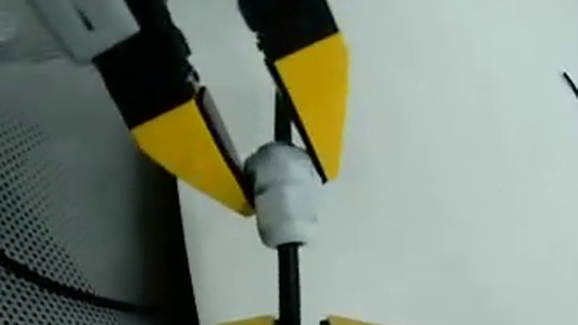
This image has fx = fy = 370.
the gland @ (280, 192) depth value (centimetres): 10.6
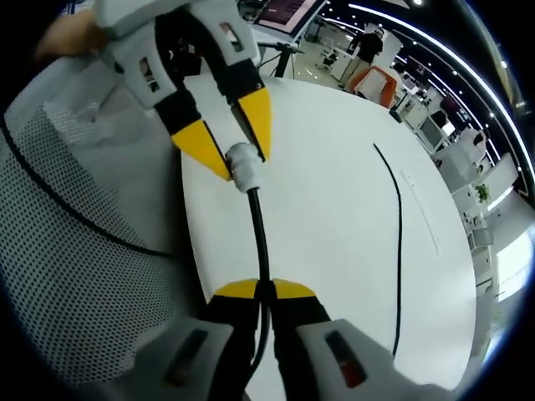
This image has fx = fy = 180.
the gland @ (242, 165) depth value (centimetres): 10.7
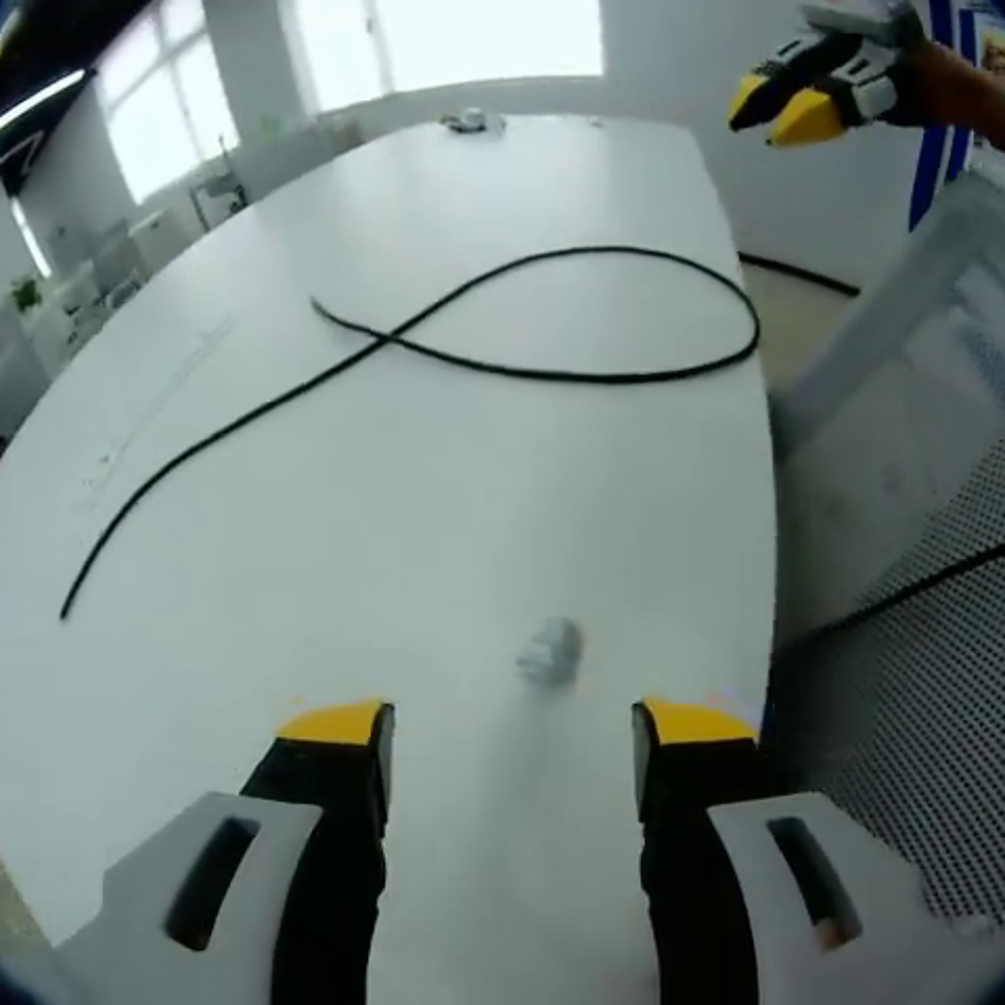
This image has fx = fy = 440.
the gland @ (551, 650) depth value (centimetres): 19.5
